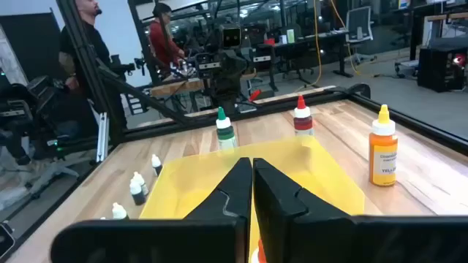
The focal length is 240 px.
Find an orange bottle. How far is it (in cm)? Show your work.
Pixel: (382, 137)
Opposite edges: (383, 104), (383, 185)
Span in the image = 185 - 104 = 81 px
True span ~ 11.9 cm
Depth = focal length * true span / span in the image = 240 * 11.9 / 81 = 35.3 cm
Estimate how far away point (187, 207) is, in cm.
39.4
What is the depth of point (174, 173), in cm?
41.4
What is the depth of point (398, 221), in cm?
3.5
